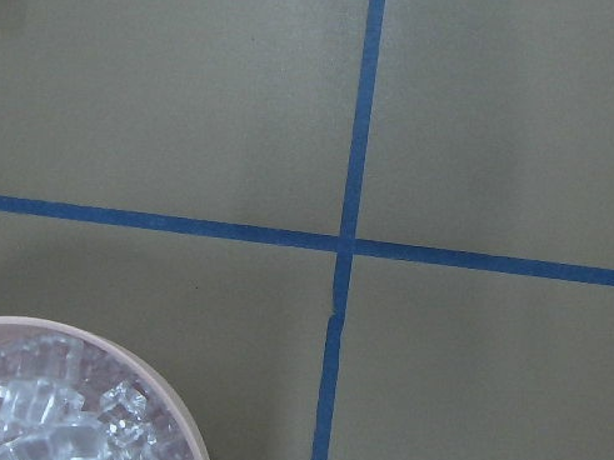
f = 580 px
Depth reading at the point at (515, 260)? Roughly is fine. 0.36 m
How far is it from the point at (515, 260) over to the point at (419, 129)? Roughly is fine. 0.10 m
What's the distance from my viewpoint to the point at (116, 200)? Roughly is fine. 0.37 m
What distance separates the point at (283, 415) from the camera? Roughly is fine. 0.35 m
